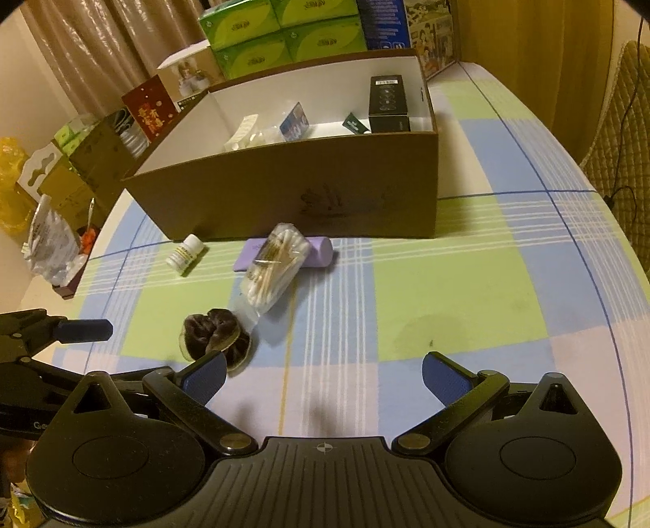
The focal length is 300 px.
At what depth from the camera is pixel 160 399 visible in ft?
0.231

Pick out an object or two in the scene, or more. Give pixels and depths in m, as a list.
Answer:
- box stand green tissue boxes [280,42]: 0.406 m

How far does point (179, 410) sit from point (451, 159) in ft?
1.272

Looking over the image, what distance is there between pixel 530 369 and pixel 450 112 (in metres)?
0.402

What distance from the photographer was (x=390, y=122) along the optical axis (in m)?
0.289

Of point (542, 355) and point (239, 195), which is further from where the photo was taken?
point (239, 195)

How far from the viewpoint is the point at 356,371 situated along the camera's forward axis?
23.2cm

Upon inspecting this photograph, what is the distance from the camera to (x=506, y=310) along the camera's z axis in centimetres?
22.5

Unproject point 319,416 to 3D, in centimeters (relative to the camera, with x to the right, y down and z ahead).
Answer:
(-0.3, 10.4, 21.7)

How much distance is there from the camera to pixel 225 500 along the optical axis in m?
0.040

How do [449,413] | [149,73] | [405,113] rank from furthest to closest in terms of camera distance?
[149,73]
[405,113]
[449,413]

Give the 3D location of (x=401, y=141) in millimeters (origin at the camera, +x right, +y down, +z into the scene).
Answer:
(56, -101, 198)

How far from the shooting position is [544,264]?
0.235 metres

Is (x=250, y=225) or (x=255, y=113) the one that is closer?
(x=250, y=225)

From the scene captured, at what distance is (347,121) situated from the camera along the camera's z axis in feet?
1.370

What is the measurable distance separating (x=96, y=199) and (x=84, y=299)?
844mm

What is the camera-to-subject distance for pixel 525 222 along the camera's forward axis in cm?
26.5

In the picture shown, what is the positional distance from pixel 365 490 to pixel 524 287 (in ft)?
0.840
